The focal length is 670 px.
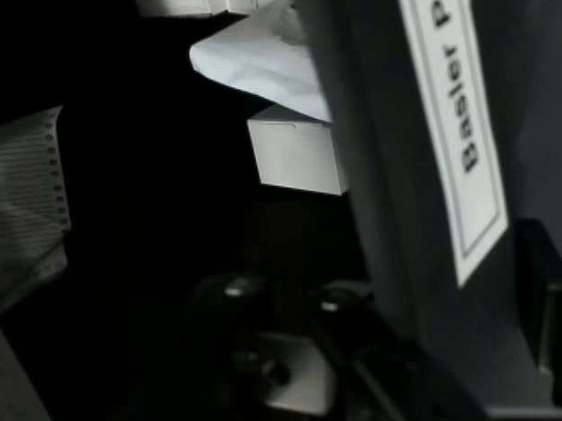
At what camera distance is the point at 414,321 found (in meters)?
0.124

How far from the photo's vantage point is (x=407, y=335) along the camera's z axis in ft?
0.387

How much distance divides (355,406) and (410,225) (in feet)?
0.107

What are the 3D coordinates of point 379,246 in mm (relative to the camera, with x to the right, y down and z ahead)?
(18, 6, 118)

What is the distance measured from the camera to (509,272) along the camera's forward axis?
5.83 inches

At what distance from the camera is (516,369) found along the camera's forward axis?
0.306 feet

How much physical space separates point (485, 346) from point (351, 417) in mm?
27

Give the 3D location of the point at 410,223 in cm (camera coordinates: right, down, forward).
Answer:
(2.3, 0.2, 11.8)

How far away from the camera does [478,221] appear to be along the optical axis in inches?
5.34

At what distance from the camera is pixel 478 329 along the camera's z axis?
11.3 cm

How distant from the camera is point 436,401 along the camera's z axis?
0.092 m

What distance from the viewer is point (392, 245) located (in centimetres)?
11.7

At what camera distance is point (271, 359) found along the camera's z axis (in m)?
0.112

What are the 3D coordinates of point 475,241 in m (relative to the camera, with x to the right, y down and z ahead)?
(0.040, 0.007, 0.135)
